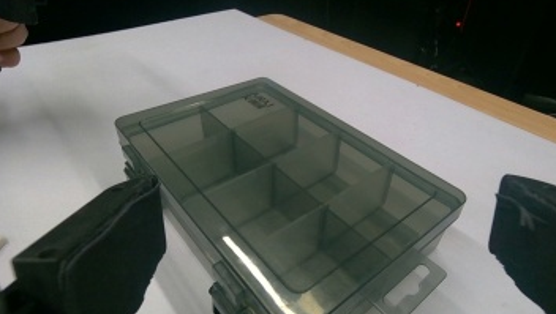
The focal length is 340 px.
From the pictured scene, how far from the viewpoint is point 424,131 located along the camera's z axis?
1.079 ft

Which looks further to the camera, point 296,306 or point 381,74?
point 381,74

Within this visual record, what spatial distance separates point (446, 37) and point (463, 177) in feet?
5.724

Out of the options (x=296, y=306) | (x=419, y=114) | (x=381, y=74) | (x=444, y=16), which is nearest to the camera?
(x=296, y=306)

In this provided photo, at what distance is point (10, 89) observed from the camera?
0.389 metres

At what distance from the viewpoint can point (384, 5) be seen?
1453 mm

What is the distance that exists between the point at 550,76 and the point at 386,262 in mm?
1722

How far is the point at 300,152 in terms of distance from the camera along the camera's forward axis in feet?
0.775

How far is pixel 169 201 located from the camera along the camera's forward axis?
0.198 metres

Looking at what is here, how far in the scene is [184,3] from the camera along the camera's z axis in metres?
0.784

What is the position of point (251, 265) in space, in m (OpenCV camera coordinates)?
(-0.011, 0.048, 0.151)

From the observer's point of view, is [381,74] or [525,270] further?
[381,74]

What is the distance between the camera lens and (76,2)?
0.634 meters

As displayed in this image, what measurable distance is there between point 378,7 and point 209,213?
1.529 m

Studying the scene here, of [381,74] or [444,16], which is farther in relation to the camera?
[444,16]

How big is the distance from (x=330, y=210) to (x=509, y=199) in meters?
0.118

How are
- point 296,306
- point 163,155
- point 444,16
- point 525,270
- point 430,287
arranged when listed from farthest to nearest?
point 444,16 > point 163,155 > point 430,287 > point 296,306 > point 525,270

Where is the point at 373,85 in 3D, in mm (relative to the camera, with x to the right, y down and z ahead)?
(114, -85, 406)

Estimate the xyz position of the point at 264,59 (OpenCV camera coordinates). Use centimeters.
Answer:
(-1.7, -13.1, 46.6)

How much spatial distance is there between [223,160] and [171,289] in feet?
0.324

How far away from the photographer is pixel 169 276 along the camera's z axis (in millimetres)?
203

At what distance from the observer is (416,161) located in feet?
0.957

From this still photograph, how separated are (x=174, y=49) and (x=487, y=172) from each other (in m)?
0.414
